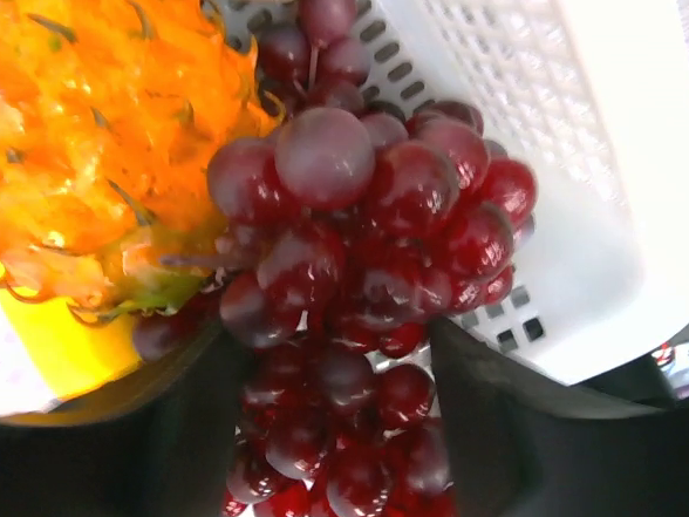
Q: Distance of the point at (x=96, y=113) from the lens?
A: 10.2 cm
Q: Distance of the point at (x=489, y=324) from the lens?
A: 16.6 cm
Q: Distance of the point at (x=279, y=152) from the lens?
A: 9.5 cm
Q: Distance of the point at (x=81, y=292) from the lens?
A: 11.8 cm
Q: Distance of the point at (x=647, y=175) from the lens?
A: 10.0 cm
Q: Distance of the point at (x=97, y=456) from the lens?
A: 5.3 cm
